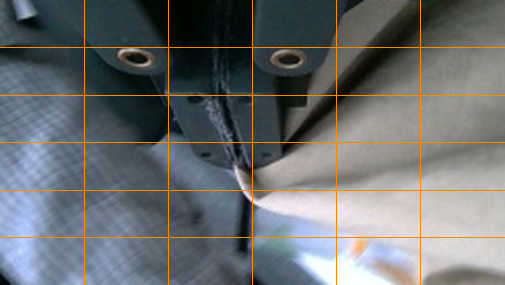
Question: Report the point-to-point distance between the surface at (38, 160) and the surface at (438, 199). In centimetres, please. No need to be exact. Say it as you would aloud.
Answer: twenty-four centimetres

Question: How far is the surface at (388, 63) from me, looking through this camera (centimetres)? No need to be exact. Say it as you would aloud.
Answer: twelve centimetres

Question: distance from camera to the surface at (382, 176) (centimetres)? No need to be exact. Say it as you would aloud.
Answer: eleven centimetres

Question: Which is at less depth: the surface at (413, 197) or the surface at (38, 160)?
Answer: the surface at (413, 197)

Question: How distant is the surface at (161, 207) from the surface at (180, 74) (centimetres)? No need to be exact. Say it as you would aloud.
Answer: twenty-one centimetres

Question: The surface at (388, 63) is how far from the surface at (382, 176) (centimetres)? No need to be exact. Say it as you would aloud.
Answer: three centimetres

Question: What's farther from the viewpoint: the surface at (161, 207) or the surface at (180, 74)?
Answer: the surface at (161, 207)

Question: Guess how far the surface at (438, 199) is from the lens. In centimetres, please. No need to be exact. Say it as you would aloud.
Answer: ten centimetres

